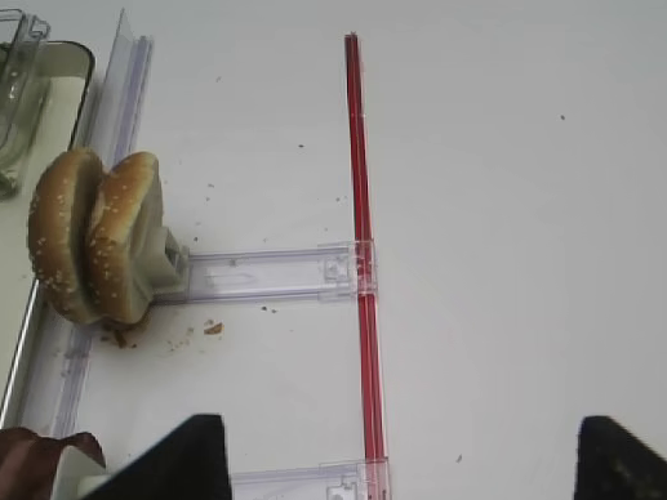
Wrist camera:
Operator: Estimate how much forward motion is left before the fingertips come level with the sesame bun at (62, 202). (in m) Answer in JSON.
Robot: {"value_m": 0.194}
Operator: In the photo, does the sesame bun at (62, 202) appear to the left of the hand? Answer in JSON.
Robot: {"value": true}
